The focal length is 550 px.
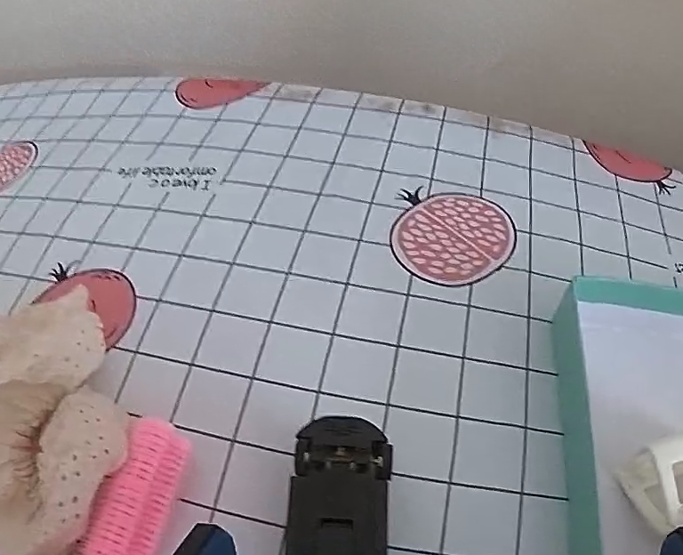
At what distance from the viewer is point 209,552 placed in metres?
0.093

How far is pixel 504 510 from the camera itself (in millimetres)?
188

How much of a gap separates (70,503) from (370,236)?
0.617 ft

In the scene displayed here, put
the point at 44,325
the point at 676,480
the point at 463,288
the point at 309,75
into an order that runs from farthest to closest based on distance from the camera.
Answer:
the point at 309,75 → the point at 463,288 → the point at 44,325 → the point at 676,480

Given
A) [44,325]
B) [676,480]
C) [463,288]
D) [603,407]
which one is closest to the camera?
[676,480]

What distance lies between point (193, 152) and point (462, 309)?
7.59 inches

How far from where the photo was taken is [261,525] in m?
0.187

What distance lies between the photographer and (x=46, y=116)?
37.3 centimetres

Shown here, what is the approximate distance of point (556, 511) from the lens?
0.187m

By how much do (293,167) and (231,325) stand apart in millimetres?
113

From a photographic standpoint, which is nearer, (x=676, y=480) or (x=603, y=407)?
(x=676, y=480)

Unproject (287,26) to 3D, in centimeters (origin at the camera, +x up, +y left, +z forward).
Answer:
(21.1, 5.2, 42.4)

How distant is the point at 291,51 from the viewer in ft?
1.443

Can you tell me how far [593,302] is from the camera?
232 millimetres

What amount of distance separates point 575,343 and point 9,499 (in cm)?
23.1

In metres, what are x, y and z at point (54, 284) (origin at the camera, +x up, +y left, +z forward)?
(0.003, 0.154, 0.265)

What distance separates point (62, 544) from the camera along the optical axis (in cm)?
15.4

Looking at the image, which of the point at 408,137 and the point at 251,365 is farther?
the point at 408,137

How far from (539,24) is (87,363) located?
1.216ft

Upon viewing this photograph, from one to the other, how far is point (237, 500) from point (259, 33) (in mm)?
380

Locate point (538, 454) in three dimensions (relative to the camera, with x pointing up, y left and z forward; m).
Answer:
(-0.071, -0.079, 0.203)

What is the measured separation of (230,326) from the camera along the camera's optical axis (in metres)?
0.244

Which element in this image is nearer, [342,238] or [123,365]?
[123,365]
